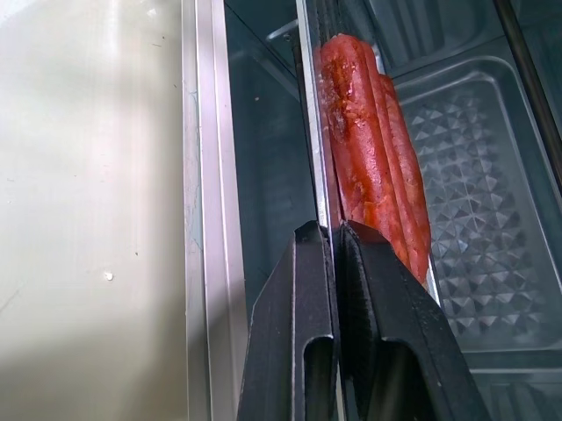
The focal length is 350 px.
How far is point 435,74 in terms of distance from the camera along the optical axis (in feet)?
0.892

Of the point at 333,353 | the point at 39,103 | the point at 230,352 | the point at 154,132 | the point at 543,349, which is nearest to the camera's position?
the point at 333,353

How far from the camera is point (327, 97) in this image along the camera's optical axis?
4.66 inches

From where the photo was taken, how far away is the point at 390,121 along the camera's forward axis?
0.447ft

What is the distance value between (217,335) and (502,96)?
0.869 ft

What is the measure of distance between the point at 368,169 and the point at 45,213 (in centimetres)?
10.9

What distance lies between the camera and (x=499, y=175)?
0.241 m

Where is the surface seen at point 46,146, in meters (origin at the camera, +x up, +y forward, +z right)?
(0.023, 0.124, -0.083)

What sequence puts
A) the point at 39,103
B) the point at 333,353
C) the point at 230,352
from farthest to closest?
the point at 39,103
the point at 230,352
the point at 333,353

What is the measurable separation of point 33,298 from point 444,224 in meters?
0.246

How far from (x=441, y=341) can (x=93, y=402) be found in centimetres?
11.2

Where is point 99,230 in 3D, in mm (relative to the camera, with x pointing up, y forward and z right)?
(-8, 132, -68)

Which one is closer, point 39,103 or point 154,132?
point 39,103

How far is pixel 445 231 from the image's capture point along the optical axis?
250 millimetres

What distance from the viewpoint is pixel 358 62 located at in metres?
0.118

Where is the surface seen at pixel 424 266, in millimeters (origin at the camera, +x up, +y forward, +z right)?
(-19, 116, 50)

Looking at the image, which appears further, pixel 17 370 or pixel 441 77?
pixel 441 77

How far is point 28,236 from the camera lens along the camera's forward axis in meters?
0.110

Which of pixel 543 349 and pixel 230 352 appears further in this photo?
pixel 543 349

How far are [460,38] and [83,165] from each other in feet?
0.859

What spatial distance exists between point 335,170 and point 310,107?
0.023 metres

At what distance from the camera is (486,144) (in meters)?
0.249

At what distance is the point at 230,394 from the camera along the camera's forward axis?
9.1 cm
